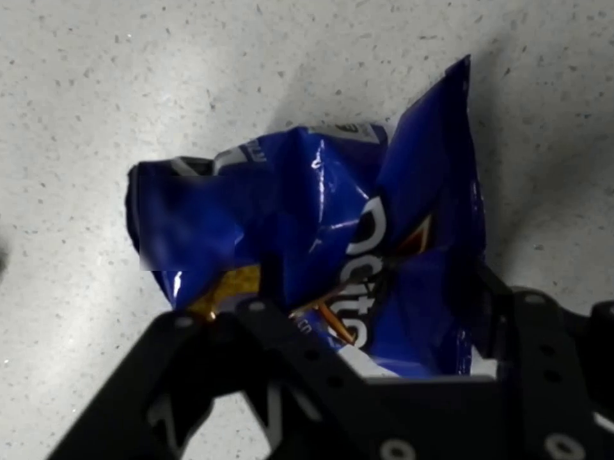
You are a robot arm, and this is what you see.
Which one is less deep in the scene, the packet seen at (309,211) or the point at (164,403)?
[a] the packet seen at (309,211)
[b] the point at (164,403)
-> b
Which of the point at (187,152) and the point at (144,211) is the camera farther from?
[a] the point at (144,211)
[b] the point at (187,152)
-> b
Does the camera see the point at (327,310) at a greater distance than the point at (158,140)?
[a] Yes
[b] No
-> b
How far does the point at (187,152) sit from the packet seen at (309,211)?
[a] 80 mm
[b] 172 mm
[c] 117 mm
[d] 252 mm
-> a
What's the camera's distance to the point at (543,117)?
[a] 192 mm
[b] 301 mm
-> a
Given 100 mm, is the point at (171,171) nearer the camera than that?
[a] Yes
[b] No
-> b
